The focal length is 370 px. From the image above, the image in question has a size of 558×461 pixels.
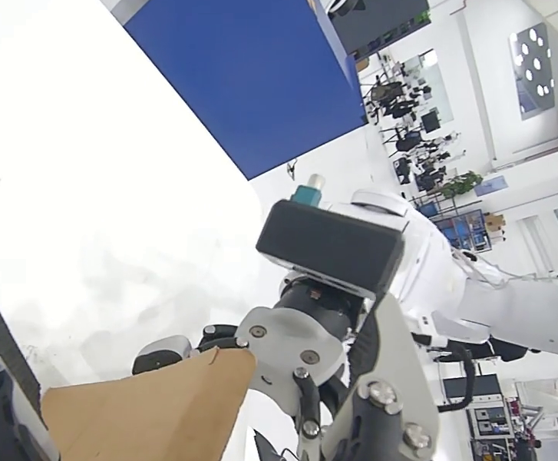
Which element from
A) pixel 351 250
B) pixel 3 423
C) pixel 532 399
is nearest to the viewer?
pixel 3 423

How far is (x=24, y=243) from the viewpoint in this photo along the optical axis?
23.8cm

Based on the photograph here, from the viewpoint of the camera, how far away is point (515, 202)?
6.670m

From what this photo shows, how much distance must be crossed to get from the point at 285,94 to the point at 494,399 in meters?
6.742

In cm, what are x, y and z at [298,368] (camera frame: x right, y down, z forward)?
(1.3, 8.5, 22.9)

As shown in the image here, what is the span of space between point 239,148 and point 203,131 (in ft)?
2.203

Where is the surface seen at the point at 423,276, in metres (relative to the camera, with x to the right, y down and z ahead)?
(0.119, 0.040, 0.343)

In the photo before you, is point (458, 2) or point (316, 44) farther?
point (458, 2)

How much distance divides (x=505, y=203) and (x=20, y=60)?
24.352 feet

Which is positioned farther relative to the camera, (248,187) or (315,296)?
(248,187)

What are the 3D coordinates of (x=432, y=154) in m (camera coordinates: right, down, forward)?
(2.391, -1.189, 6.756)

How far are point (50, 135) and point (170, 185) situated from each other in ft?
0.510

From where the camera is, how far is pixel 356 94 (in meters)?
1.097

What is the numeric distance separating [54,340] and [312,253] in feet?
0.643

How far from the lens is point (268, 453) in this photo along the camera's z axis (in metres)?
0.987

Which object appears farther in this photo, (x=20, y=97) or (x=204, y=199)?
(x=204, y=199)

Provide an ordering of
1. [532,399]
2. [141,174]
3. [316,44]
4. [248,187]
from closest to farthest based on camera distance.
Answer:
[141,174]
[248,187]
[316,44]
[532,399]

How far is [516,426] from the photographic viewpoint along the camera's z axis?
6.077 meters

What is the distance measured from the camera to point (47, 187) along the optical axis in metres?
0.275

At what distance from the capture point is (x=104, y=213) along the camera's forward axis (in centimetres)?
32.3

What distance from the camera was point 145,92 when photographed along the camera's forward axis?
17.54 inches

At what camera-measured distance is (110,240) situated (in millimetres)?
319

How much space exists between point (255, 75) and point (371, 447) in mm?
1060
